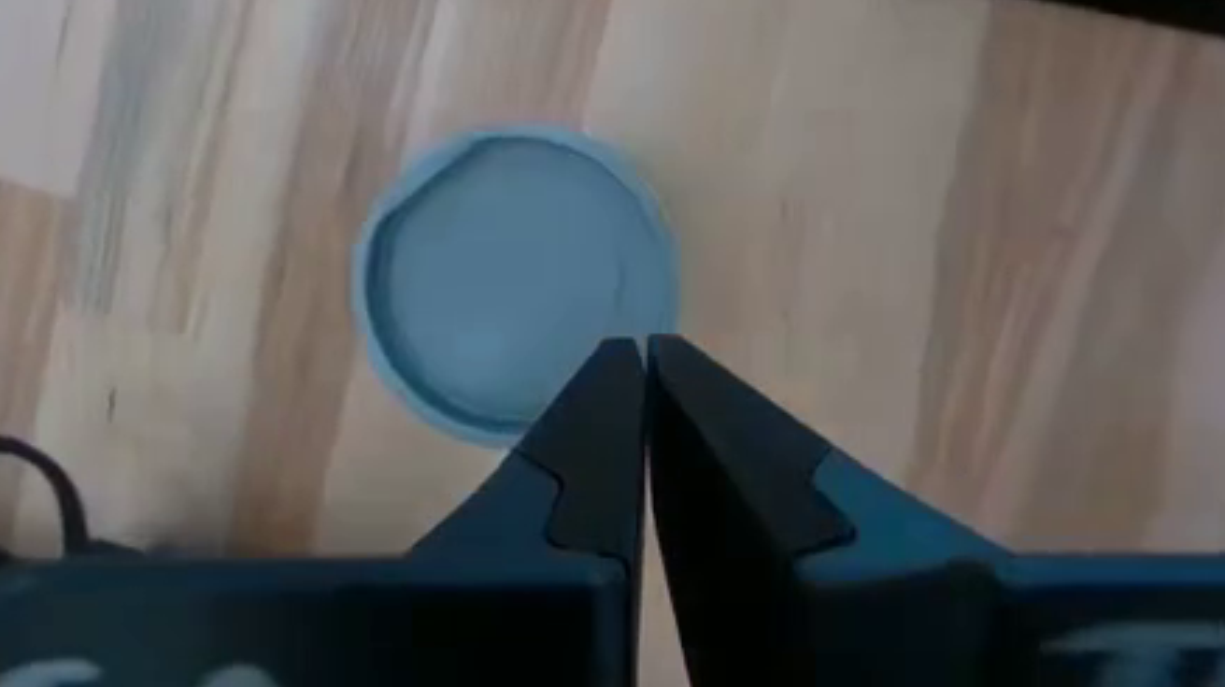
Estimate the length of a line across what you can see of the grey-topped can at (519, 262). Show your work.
Physical span ~ 7.0 cm
Edges: (372, 368), (637, 178)
Span in the image = sqrt((637 - 372)**2 + (368 - 178)**2) = 326 px
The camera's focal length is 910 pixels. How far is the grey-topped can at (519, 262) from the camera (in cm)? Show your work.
Distance = focal length * physical span / span in the image = 910 * 7.0 / 326 = 19.5 cm
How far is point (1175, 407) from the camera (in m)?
0.232
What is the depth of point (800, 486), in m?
0.068
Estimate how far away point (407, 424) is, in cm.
26.2
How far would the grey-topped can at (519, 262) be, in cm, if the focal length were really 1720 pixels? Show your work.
Distance = focal length * physical span / span in the image = 1720 * 7.0 / 326 = 36.9 cm
